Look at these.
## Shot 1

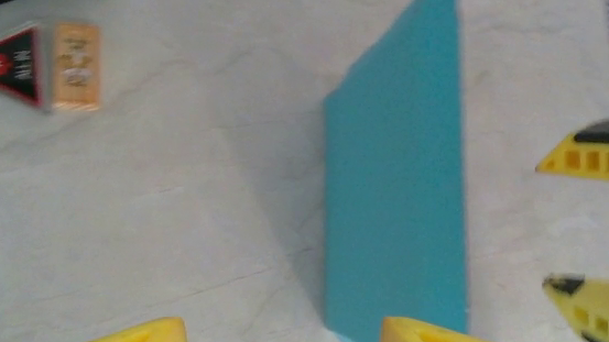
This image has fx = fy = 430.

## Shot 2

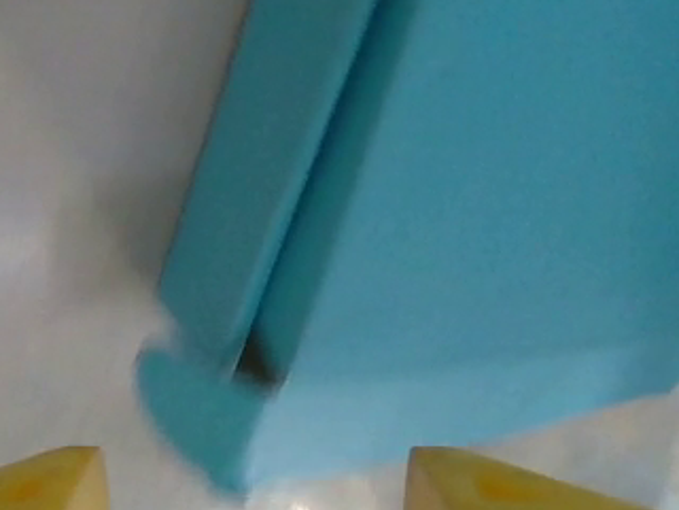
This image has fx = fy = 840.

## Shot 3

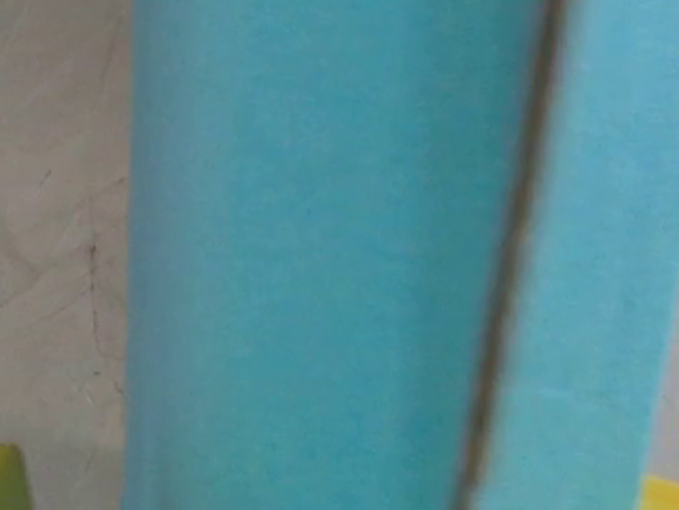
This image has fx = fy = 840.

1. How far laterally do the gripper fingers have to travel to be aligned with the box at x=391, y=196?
0.3 inches to the right.
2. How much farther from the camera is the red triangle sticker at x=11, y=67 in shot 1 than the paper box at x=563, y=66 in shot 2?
5.3 inches.
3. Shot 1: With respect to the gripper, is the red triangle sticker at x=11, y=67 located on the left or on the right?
Left.
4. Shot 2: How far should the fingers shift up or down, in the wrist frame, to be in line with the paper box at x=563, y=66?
0.9 inches up.
